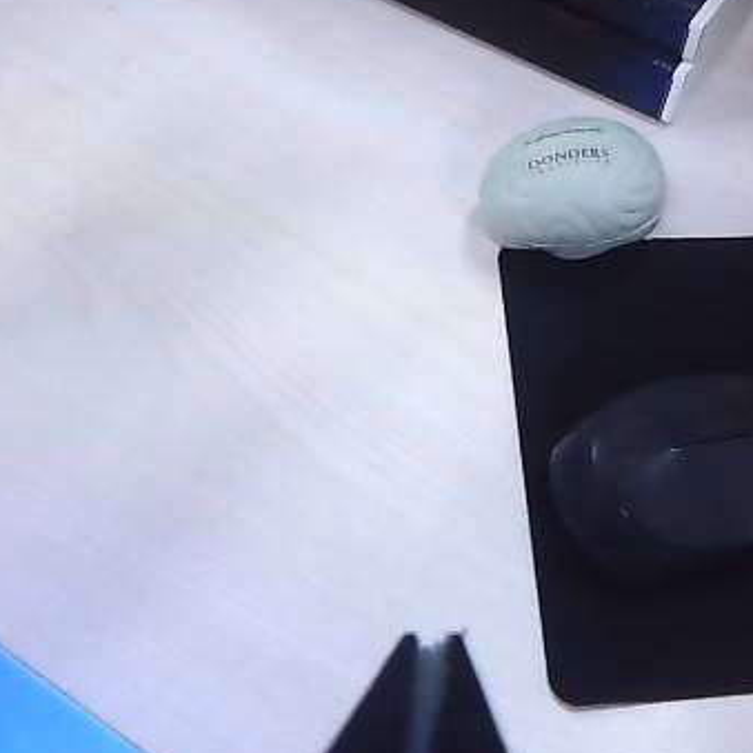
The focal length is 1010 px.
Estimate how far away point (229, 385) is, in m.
0.36
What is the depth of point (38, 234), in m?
0.40
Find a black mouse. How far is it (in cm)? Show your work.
Pixel: (691, 472)
Edges: (665, 381), (719, 558)
Span in the image = sqrt((719 - 665)^2 + (558 - 381)^2) = 185 px
Real span ≈ 6.0 cm
Depth = focal length * real span / span in the image = 1010 * 6.0 / 185 = 32.8 cm
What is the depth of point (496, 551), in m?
0.33
